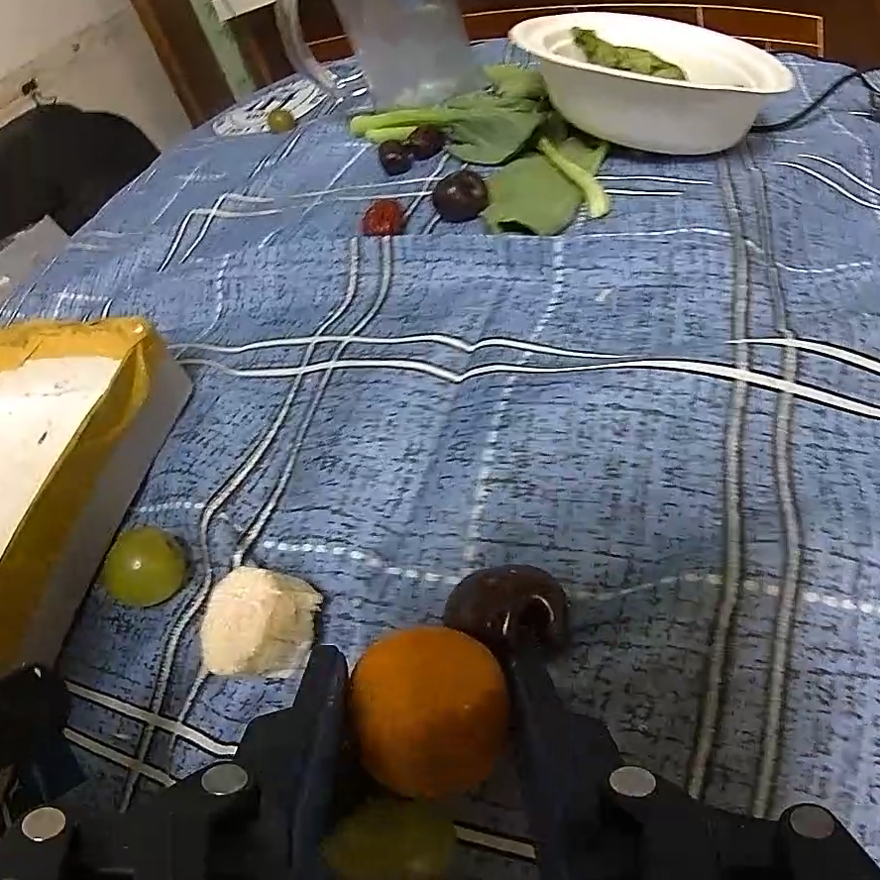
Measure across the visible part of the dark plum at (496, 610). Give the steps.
Actual size ~ 2.8 cm
Endpoints: (443, 611), (569, 609)
Size in the image = sqrt((569 - 443)**2 + (611 - 609)**2) = 126 px
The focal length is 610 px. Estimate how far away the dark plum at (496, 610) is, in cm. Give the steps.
Distance = focal length * actual size / size in the image = 610 * 2.8 / 126 = 13.6 cm
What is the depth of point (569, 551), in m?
0.150
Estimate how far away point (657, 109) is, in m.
0.219
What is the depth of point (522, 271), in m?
0.219
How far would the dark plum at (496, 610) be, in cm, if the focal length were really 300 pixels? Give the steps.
Distance = focal length * actual size / size in the image = 300 * 2.8 / 126 = 6.7 cm
